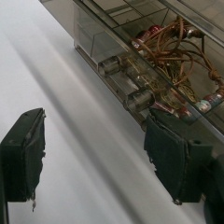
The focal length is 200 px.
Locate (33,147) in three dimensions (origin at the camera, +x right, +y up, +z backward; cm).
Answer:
(-2.9, -1.4, -7.2)

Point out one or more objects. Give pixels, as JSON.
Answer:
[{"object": "box", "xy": [179, 56]}]

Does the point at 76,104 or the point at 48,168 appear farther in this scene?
the point at 76,104

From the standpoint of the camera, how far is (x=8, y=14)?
25.5 cm

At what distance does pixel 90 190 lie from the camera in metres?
0.16

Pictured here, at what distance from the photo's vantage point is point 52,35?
0.806 ft

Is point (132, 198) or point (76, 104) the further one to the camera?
point (76, 104)

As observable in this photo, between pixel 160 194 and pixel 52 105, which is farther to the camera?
pixel 52 105

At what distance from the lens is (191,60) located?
21.9 centimetres

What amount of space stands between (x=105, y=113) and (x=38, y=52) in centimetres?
11.0

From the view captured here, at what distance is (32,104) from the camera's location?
191 millimetres

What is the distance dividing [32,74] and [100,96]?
0.08m

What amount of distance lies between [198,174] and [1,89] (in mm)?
191

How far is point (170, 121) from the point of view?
9.0 centimetres

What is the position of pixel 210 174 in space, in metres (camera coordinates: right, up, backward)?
(0.032, -0.021, -0.074)

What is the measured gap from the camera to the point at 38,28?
0.818 feet

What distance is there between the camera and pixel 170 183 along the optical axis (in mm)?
84

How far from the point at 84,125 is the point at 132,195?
7.2 cm
